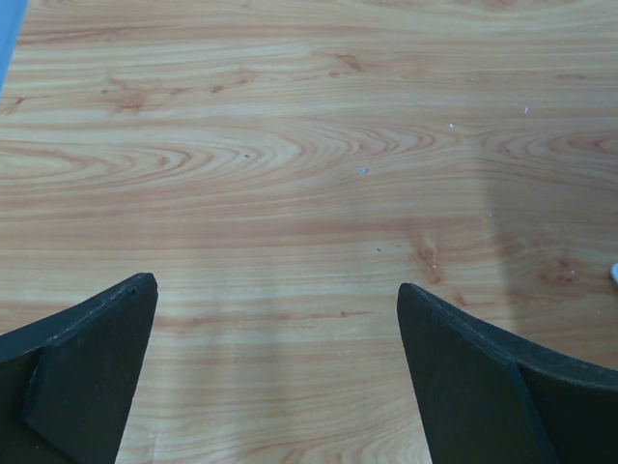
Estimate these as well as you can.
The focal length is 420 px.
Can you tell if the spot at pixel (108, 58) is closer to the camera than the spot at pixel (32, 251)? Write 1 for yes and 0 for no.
0
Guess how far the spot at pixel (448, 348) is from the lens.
10.6 centimetres.
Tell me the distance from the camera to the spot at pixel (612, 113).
34.6 centimetres.
